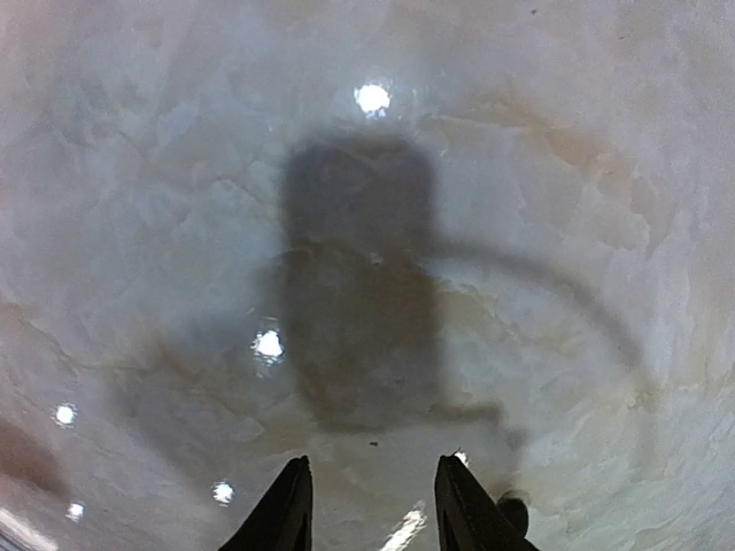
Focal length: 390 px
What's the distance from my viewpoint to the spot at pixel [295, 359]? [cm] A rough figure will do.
~10 centimeters
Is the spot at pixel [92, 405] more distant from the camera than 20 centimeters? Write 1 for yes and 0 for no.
0
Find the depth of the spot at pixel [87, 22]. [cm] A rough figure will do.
~7 centimeters
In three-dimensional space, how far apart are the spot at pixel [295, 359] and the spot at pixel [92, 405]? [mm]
~82 millimeters
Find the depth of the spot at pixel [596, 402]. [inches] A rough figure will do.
~4 inches
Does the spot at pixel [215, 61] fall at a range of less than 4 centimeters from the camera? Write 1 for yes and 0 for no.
0
